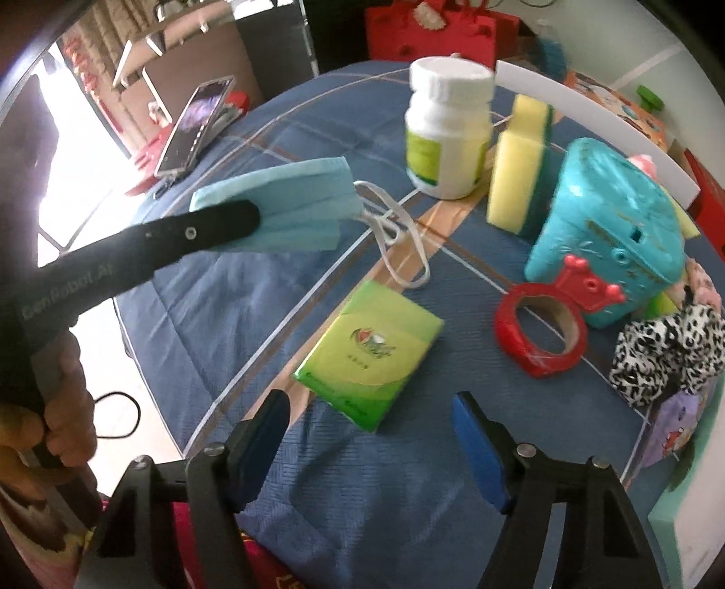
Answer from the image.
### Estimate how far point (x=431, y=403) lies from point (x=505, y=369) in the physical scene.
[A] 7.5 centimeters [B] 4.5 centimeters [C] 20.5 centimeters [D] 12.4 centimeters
B

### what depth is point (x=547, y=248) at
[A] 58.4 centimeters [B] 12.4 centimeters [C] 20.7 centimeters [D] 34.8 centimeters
B

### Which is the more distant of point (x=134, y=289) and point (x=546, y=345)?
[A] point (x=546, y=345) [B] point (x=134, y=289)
B

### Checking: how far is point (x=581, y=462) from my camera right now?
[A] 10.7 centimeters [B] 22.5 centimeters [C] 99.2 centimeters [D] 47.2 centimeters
A

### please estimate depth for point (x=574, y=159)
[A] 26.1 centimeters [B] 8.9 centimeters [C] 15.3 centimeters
B

